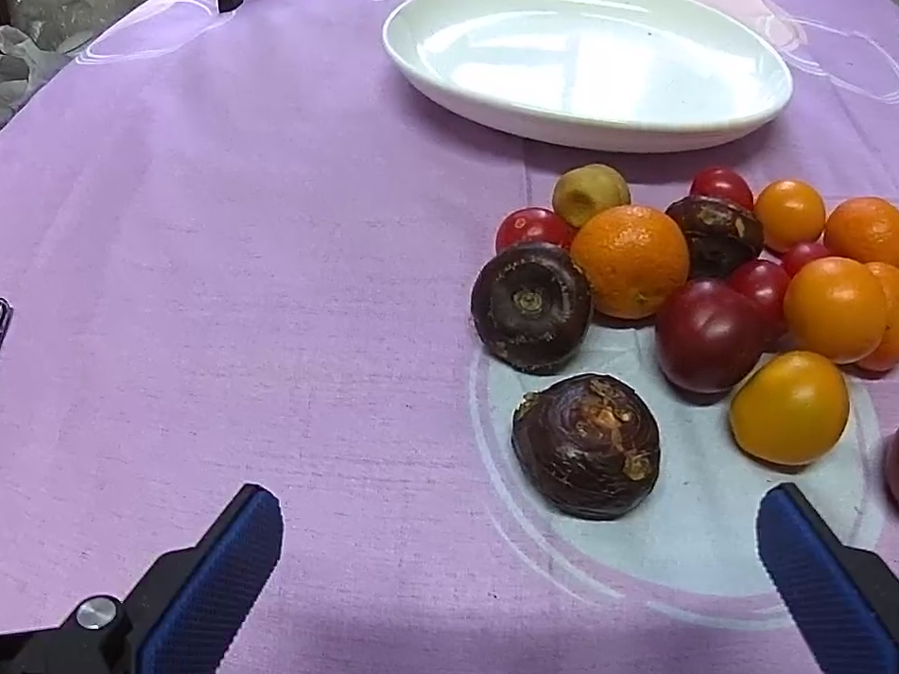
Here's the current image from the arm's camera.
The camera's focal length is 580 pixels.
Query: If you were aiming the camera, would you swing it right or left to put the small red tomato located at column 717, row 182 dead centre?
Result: right
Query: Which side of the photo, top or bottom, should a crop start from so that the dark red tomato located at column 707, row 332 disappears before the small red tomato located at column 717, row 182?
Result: bottom
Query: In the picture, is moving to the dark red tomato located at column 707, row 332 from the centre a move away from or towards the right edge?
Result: towards
